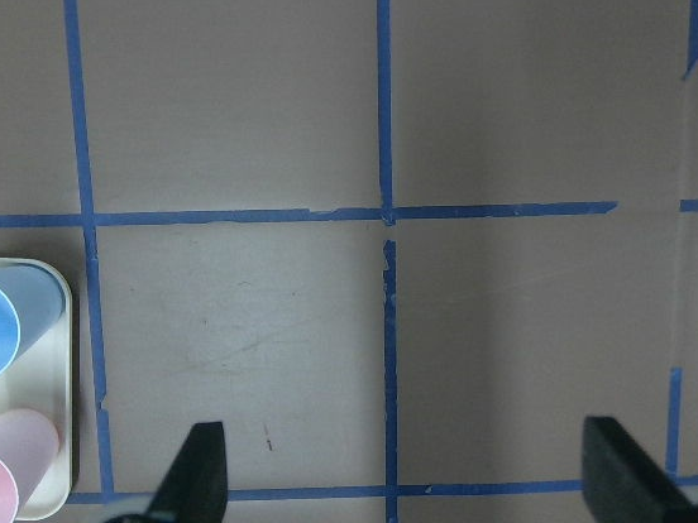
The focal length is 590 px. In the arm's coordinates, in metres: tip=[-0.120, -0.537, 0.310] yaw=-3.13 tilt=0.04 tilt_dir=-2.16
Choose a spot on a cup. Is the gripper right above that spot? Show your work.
Cup: at (29, 307)
Where the gripper would land: (364, 262)
Gap right in the picture ~ -0.237 m
Gap up in the picture ~ -0.017 m
Picture right, in the arm's axes = (cos(yaw), sin(yaw)) = (cos(-3.13), sin(-3.13)) = (-1.000, -0.012)
Picture up, in the arm's axes = (-sin(yaw), cos(yaw)) = (0.012, -1.000)
Move = gap right * picture right + gap up * picture up = -0.237 * (-1.000, -0.012) + (-0.017) * (0.012, -1.000) = (0.237, 0.020) m
Goal = tip + move = (-0.120, -0.537) + (0.237, 0.020) = (0.117, -0.517) m
Distance to move = sqrt(0.237**2 + 0.020**2) = 0.238 m
Lined up (within 0.02 m)? 0.238 >= 0.02, so no
